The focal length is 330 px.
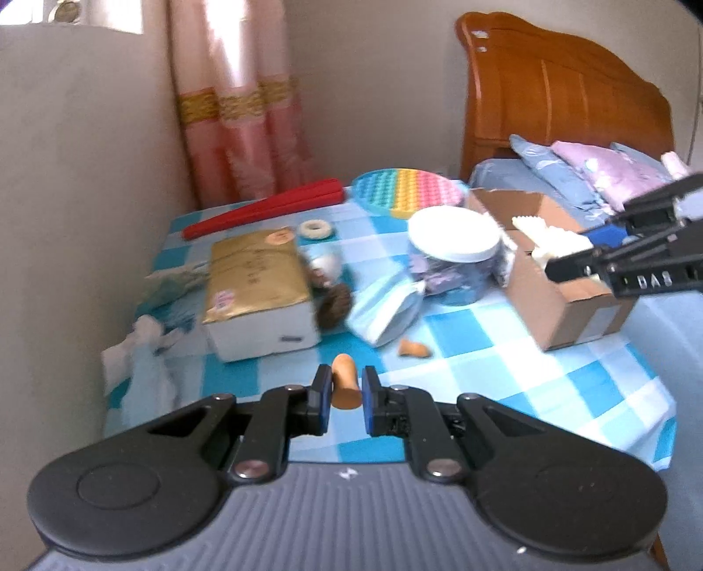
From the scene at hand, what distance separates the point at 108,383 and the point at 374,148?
1.23 metres

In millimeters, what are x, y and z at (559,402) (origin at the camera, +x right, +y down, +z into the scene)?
(189, 97, 237)

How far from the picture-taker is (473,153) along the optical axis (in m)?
1.10

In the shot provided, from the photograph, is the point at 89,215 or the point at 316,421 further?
the point at 89,215

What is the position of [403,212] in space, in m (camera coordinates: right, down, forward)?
(0.085, -0.128, 0.491)

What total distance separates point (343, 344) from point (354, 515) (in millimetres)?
262

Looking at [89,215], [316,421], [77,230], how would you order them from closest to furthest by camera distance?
1. [316,421]
2. [77,230]
3. [89,215]

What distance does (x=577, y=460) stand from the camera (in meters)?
0.05

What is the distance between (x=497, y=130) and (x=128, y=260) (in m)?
1.24

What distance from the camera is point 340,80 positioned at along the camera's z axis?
1013 mm

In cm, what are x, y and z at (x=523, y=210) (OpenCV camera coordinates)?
(26.0, -12.6, 42.7)

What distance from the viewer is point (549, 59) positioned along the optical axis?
90.6 centimetres

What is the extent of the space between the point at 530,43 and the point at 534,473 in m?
1.51

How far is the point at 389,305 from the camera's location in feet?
0.99

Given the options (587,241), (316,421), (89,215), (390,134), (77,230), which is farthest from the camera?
(390,134)

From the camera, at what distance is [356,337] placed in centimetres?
31.4

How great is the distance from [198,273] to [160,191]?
9.09 inches

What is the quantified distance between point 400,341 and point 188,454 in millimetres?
245

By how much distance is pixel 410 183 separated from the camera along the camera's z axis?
579 mm

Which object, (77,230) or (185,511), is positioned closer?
(185,511)

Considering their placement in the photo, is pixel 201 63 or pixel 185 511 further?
pixel 201 63

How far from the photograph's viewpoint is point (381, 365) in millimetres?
287

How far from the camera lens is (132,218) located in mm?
365
